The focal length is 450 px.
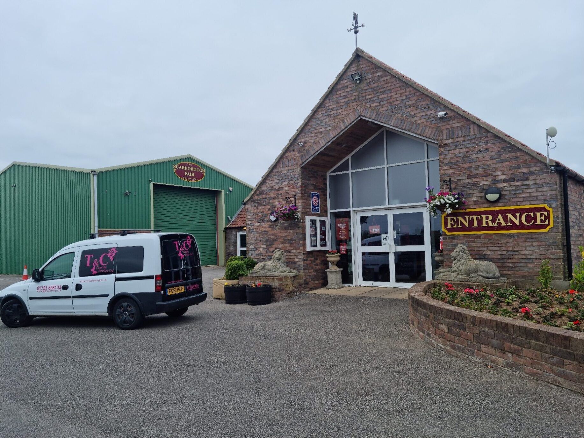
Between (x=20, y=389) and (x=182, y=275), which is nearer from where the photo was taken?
(x=20, y=389)

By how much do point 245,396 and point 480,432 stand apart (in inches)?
87.0

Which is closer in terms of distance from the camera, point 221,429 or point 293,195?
point 221,429

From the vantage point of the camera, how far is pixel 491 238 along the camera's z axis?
9.47m

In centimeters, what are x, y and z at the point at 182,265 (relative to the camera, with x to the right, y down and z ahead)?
(-225, 94, 909)

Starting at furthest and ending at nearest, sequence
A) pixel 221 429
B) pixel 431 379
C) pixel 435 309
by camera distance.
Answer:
pixel 435 309 → pixel 431 379 → pixel 221 429

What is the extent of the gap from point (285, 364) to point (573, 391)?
309cm

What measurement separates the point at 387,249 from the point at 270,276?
3.31m

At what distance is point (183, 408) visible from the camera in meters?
4.26

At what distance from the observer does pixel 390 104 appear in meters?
11.3

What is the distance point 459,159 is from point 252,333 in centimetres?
600

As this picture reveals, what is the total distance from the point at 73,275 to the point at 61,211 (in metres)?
16.0

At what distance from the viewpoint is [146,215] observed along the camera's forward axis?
2445 centimetres

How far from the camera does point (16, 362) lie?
6281mm

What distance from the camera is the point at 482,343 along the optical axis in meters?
5.22

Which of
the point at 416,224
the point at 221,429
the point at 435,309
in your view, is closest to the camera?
the point at 221,429

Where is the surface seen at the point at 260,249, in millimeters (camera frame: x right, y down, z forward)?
(-936, 908, 13211)

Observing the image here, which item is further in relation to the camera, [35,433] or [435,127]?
[435,127]

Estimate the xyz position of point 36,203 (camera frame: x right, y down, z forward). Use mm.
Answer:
(-13896, -848, 24172)

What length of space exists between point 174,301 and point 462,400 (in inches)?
233

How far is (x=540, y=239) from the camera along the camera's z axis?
891 centimetres

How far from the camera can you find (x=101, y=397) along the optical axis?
4664mm

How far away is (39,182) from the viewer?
78.9ft
